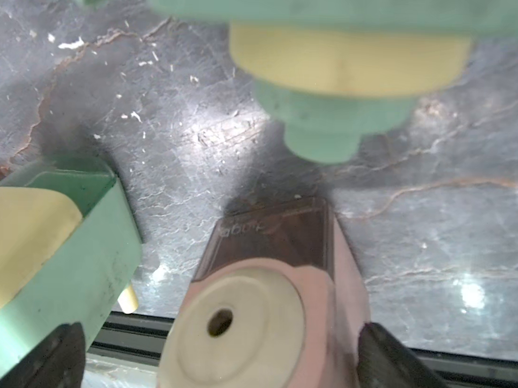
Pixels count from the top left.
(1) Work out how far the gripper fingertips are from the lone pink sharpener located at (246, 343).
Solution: 0.4 in
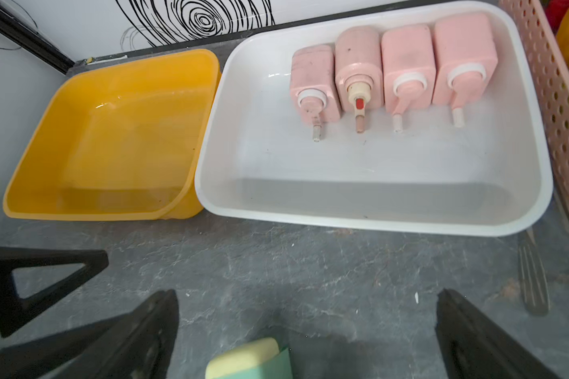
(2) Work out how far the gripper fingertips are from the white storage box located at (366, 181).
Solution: 9.8 in
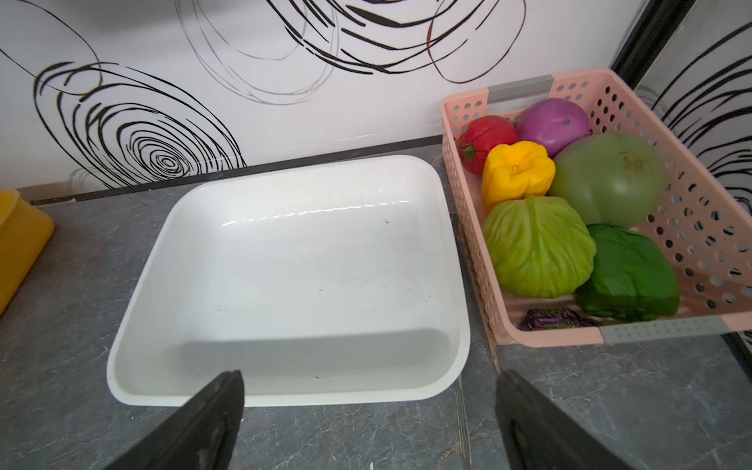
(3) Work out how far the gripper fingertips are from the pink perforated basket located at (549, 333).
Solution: 6.7 in
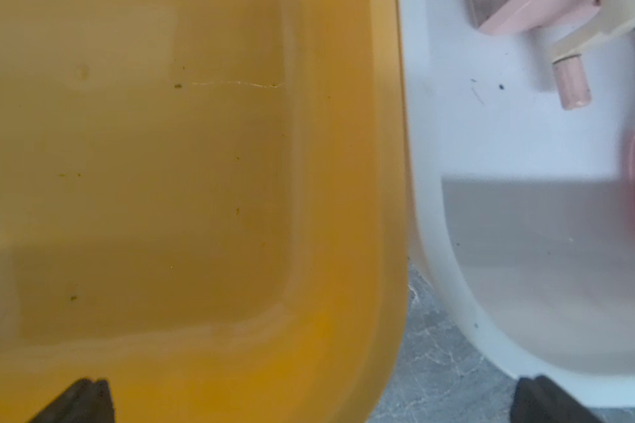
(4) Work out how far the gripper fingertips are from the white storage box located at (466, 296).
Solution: 1.9 in
